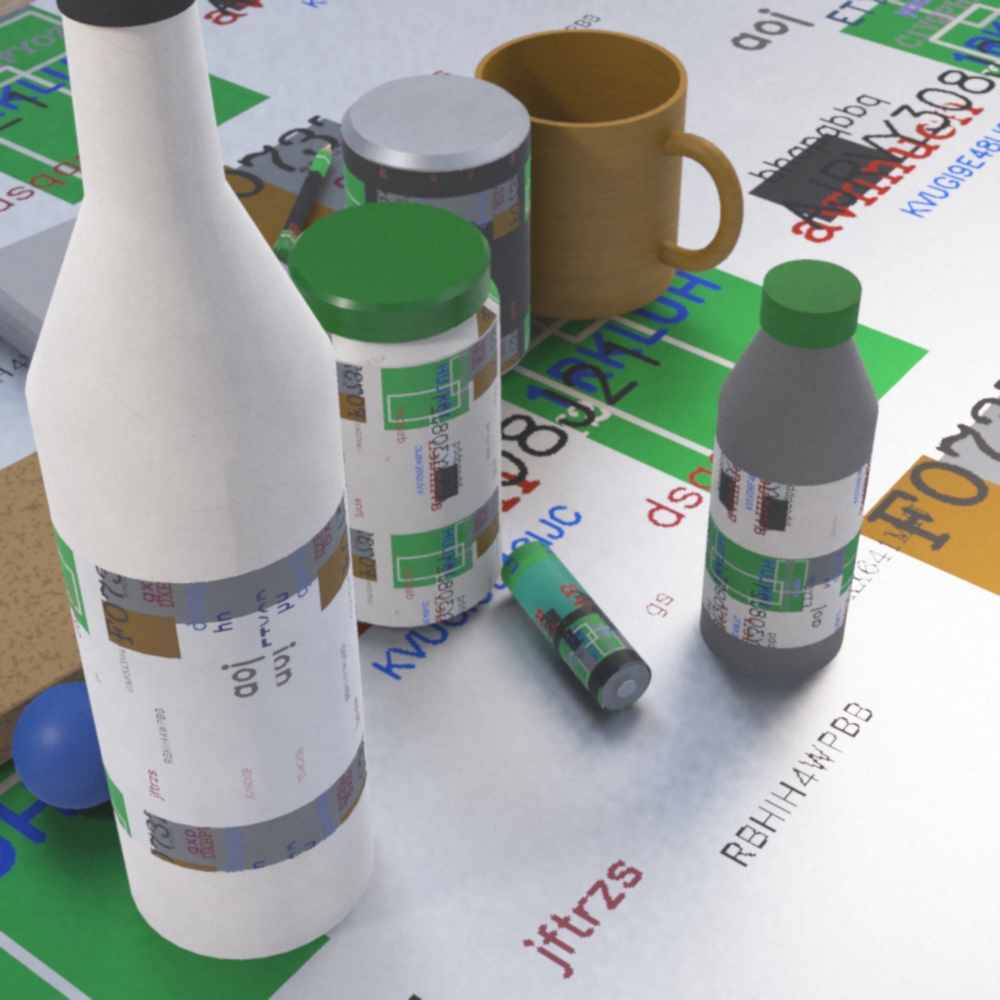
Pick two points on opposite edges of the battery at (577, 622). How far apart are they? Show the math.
Actual size ≈ 2.0 cm
Endpoints: (552, 644), (598, 606)
Size in pixels = √((598 − 552)² + (644 − 606)²) = 60 px
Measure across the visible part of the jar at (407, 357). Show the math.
Actual size ≈ 14.6 cm
Endpoints: (377, 202), (458, 613)
Size in pixels = √((458 − 377)² + (613 − 202)²) = 419 px
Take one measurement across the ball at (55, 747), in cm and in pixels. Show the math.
Actual size ≈ 3.7 cm
Endpoints: (43, 692), (68, 807)
Size in pixels = √((68 − 43)² + (807 − 692)²) = 118 px
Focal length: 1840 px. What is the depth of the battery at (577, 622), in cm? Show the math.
Depth = focal length × actual size ÷ size in pixels = 1840 × 2.0 ÷ 60 = 61.3 cm
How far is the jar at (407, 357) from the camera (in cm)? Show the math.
Depth = focal length × actual size ÷ size in pixels = 1840 × 14.6 ÷ 419 = 64.1 cm
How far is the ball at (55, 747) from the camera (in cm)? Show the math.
Depth = focal length × actual size ÷ size in pixels = 1840 × 3.7 ÷ 118 = 57.7 cm
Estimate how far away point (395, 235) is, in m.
0.594
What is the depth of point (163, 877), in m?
0.528
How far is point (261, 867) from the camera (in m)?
0.519
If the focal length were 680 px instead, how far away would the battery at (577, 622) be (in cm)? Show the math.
Depth = focal length × actual size ÷ size in pixels = 680 × 2.0 ÷ 60 = 22.7 cm
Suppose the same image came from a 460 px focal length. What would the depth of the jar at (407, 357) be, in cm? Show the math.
Depth = focal length × actual size ÷ size in pixels = 460 × 14.6 ÷ 419 = 16.0 cm
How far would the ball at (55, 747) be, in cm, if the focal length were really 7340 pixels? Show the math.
Depth = focal length × actual size ÷ size in pixels = 7340 × 3.7 ÷ 118 = 230.2 cm
